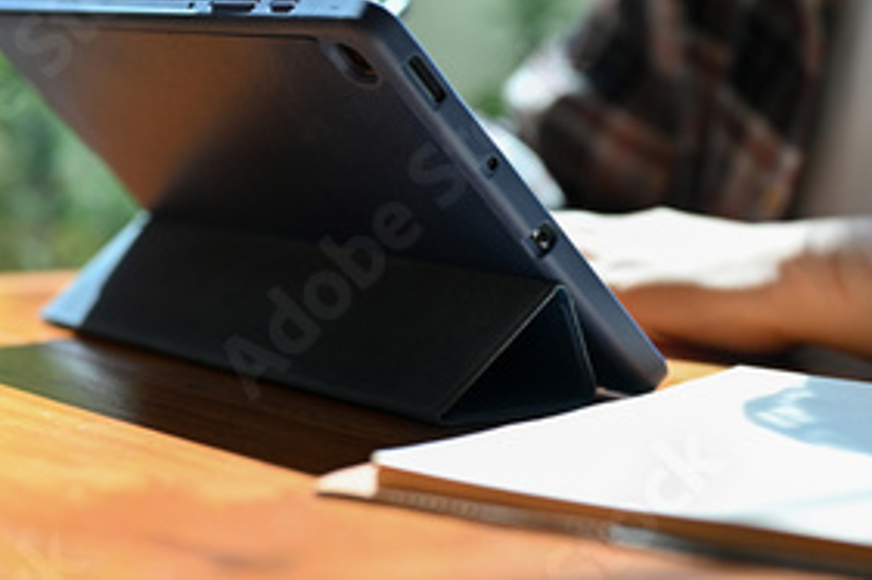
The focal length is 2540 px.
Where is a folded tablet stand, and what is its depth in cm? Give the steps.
Position in the image: (336, 321)
Opposite edges: (76, 277), (591, 364)
Span in the image = √((591 - 76)² + (364 - 277)²) = 522 px
True span ≈ 15.7 cm
Depth = focal length · true span / span in the image = 2540 · 15.7 / 522 = 76.4 cm
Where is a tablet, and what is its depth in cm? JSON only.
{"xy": [299, 141], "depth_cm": 75.1}
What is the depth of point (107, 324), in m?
0.845
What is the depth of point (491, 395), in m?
0.727
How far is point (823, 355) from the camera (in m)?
0.881
